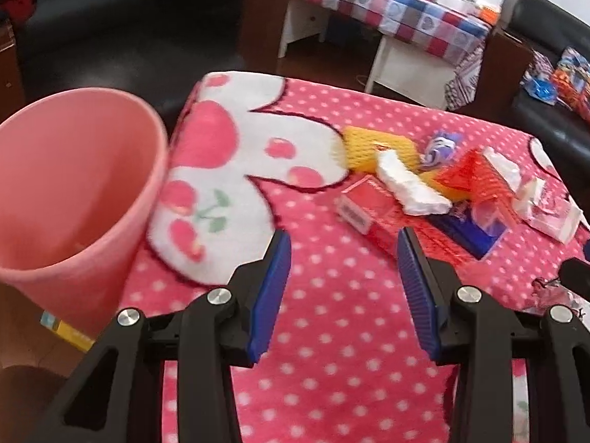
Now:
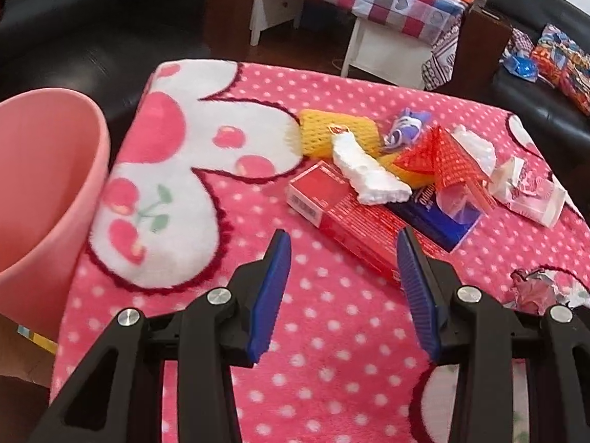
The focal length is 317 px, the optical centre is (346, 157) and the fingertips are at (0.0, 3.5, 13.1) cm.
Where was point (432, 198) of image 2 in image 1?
[465, 212]
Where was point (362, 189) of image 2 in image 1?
[408, 202]
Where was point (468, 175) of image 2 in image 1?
[500, 192]
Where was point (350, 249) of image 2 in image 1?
[393, 255]
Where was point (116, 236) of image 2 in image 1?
[176, 235]
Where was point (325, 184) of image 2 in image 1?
[373, 196]
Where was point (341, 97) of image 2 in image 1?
[380, 116]
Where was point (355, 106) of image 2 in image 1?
[393, 125]
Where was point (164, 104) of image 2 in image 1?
[216, 113]
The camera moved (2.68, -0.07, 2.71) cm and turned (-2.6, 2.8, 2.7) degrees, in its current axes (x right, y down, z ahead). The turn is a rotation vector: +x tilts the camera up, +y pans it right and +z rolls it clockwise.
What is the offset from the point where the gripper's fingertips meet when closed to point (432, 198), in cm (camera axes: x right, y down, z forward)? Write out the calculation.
Match in image 1: (465, 212)
Lens distortion: too large to triangulate
Estimated depth ≈ 25.3 cm
Right of the camera ≈ 7.0 cm
Down from the camera ≈ 3.4 cm
Offset = (right, down, depth) − fingertips = (7.0, 3.4, 25.3) − (0.0, 3.5, 13.1) = (7.0, -0.1, 12.2) cm
If I closed now, would that point be between the fingertips? no
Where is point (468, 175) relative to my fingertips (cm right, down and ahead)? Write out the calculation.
Match in image 1: (500, 192)
Lens distortion: too large to triangulate
Estimated depth ≈ 20.7 cm
Right of the camera ≈ 8.4 cm
Down from the camera ≈ 1.2 cm
Offset = (right, down, depth) − fingertips = (8.4, 1.2, 20.7) − (0.0, 3.5, 13.1) = (8.4, -2.3, 7.6) cm
If I closed now, would that point be between the fingertips? no
